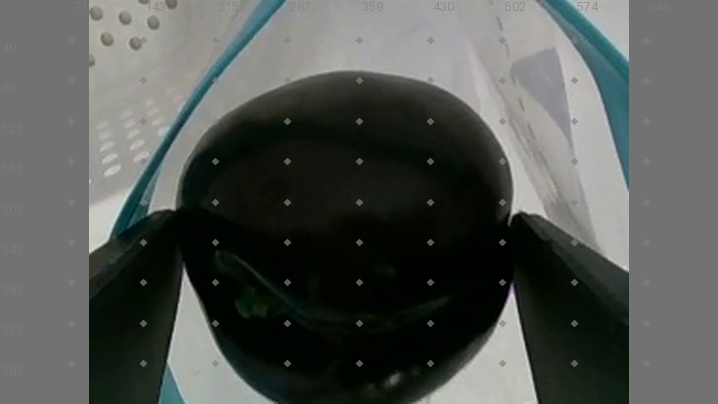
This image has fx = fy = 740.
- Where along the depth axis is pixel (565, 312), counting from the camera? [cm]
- Somewhere near 11.6 centimetres.
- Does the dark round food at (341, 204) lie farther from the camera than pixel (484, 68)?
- no
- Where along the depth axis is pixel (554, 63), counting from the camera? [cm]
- About 39.2 centimetres.
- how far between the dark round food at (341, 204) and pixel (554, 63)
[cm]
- Close to 29.8 centimetres.
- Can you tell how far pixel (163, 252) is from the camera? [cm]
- Somewhere near 13.4 centimetres.
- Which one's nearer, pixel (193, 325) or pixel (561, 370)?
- Pixel (561, 370) is closer to the camera.
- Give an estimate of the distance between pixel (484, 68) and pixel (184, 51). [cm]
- Approximately 15.4 centimetres.
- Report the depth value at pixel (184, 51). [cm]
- It's roughly 33.1 centimetres from the lens.
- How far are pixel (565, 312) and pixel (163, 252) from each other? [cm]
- approx 7.0 centimetres
